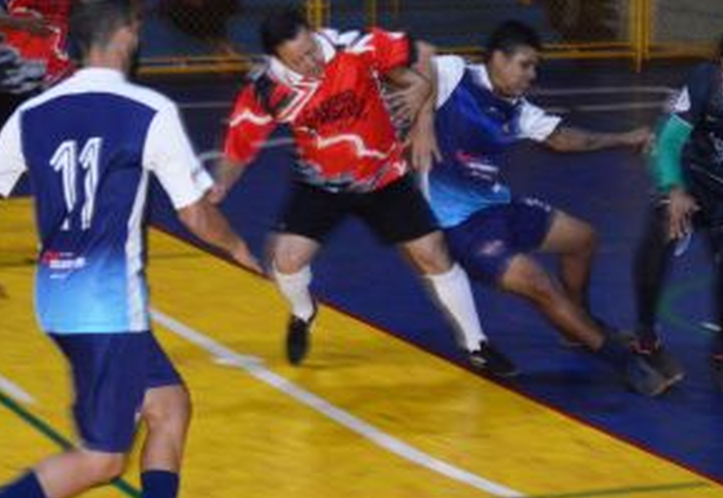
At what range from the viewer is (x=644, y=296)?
11.1 meters

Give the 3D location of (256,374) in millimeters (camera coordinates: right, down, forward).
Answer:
(-462, 550, 11302)

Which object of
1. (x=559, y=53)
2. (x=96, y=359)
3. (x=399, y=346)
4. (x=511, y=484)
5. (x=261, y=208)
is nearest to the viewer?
(x=96, y=359)

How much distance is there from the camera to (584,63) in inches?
904

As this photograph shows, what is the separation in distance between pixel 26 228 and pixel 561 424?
519 centimetres

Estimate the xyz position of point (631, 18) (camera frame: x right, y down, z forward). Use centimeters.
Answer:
(246, -209, 2336)

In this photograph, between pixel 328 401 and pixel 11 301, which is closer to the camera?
pixel 328 401

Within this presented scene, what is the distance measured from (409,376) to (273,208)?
176 inches

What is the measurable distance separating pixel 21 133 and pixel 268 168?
9.27 m

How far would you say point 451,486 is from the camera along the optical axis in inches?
375

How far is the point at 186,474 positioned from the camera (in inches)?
382

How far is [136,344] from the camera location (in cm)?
779

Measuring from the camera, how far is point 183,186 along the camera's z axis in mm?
7828

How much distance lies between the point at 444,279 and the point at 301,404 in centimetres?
85

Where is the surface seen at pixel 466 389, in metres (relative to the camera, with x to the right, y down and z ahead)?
(0.45, 0.60, 11.04)

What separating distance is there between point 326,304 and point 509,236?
168 cm

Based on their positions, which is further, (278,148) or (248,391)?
(278,148)

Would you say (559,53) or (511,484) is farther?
(559,53)

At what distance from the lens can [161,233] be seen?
14678 millimetres

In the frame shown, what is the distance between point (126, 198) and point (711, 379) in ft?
13.6

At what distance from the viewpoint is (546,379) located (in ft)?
37.1

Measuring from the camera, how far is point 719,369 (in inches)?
434

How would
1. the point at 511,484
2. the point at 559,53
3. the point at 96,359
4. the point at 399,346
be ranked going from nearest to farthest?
the point at 96,359 < the point at 511,484 < the point at 399,346 < the point at 559,53
